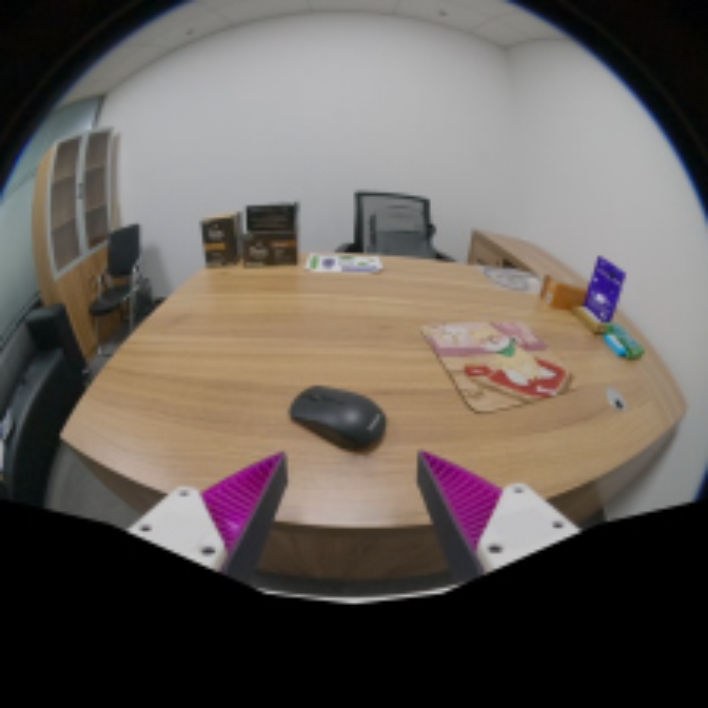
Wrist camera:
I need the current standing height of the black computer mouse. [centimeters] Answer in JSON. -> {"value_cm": 3}
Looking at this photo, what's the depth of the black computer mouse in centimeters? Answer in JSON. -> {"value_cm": 28}
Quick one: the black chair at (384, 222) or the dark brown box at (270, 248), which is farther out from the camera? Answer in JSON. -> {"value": "black chair"}
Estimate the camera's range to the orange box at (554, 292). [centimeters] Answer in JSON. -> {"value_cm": 60}
